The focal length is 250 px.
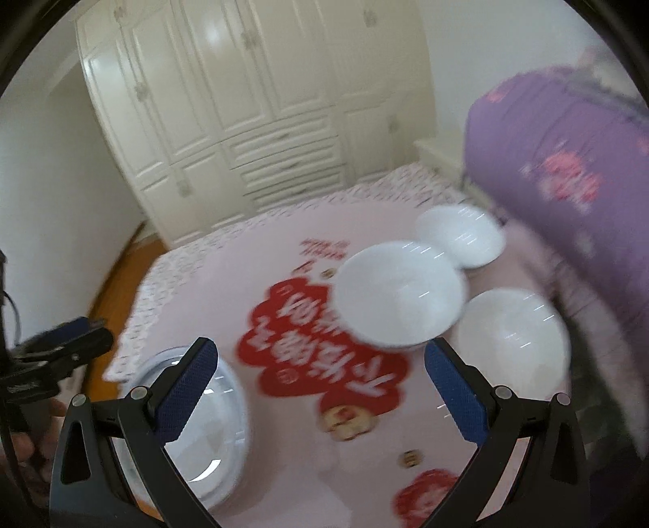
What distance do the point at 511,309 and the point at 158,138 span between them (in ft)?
6.324

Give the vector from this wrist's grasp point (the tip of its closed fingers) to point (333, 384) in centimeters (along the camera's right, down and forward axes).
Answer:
(1.4, 8.1, 10.4)

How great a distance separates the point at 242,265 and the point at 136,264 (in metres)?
2.340

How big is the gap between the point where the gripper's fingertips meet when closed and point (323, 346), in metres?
0.148

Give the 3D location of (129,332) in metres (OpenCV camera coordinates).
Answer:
(-0.937, 0.320, 0.944)

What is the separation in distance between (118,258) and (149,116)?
1.818m

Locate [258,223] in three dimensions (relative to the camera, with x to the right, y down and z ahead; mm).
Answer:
(-335, -245, 1364)

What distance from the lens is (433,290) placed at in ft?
0.785

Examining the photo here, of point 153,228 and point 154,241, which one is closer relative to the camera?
point 154,241

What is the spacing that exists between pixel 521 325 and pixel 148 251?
276.0 centimetres

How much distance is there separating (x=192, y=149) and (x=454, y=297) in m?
1.752

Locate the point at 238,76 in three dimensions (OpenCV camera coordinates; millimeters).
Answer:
(-497, -1185, 1160)

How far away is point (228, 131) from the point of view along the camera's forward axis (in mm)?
1385

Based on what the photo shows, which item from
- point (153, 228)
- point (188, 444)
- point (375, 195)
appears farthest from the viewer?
point (153, 228)

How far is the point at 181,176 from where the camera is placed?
150.5 cm

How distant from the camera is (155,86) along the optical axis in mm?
1047

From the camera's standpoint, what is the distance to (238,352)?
0.286 meters

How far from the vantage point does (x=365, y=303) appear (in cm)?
25.0

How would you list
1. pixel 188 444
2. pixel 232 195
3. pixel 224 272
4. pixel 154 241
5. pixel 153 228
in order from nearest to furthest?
1. pixel 188 444
2. pixel 224 272
3. pixel 232 195
4. pixel 154 241
5. pixel 153 228

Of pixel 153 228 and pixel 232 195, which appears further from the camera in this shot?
pixel 153 228

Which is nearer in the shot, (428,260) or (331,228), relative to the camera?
(428,260)

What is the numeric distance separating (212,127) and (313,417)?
1.697 metres

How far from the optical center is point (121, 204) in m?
2.374

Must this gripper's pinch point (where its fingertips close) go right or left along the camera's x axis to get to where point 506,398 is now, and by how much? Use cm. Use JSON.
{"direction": "right", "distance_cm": 5.9}

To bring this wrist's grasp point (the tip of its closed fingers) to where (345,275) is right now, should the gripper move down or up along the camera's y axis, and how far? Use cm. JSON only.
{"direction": "up", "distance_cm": 2.9}

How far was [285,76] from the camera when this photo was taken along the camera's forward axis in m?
1.212

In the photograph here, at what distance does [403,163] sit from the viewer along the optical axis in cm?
170.7
